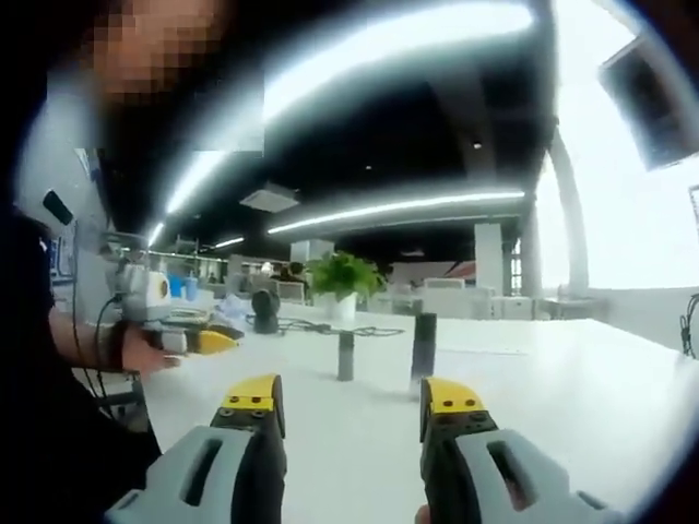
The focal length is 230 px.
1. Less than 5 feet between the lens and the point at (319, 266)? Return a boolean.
true
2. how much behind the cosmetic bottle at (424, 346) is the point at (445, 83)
4.1 feet
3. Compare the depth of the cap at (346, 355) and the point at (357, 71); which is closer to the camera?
the cap at (346, 355)
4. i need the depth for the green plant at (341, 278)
3.3 feet
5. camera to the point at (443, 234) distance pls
16.2 feet
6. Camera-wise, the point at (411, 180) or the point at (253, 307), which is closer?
the point at (253, 307)
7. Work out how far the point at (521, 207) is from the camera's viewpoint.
12.4 feet
